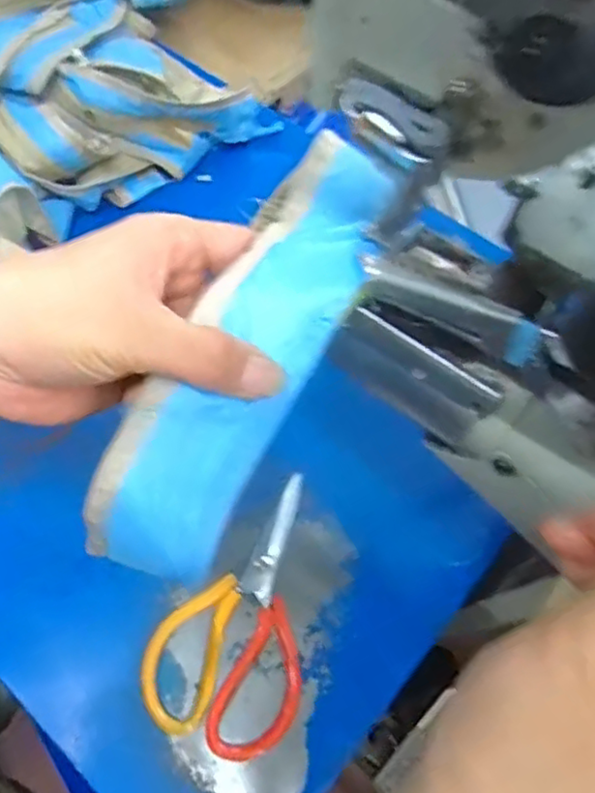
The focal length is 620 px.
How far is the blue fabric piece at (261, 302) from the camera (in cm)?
24.4
